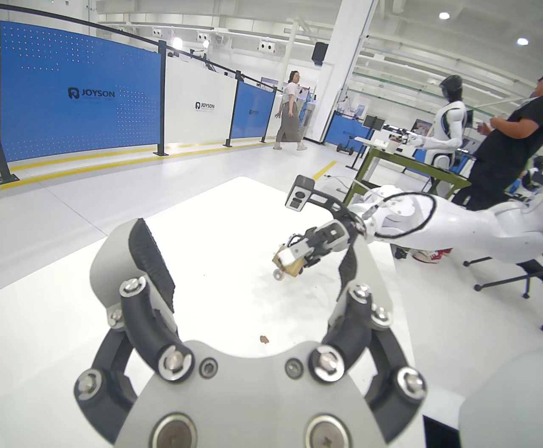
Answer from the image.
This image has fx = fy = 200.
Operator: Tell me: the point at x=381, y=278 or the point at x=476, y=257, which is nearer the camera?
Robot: The point at x=381, y=278.
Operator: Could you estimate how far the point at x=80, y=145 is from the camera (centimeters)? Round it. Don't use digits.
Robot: One hundred seventy-eight centimetres.
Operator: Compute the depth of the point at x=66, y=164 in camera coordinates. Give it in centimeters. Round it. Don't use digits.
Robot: One hundred seventy-three centimetres.
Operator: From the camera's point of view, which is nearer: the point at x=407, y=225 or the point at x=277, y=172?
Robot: The point at x=407, y=225.
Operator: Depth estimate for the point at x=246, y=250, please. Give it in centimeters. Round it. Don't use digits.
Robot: Forty-six centimetres.
